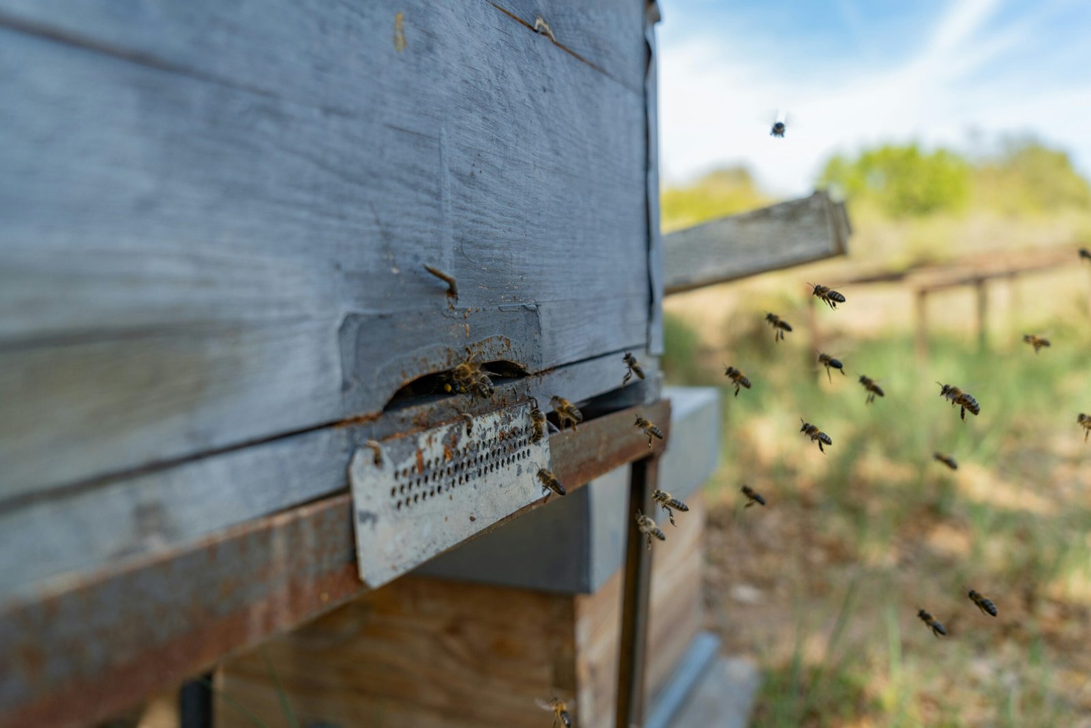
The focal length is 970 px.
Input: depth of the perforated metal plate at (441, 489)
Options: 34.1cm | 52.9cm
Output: 52.9cm
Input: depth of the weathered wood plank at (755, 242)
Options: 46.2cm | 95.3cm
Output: 95.3cm
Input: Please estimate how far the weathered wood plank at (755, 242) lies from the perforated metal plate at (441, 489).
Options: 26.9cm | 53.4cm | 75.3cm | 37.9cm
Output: 53.4cm
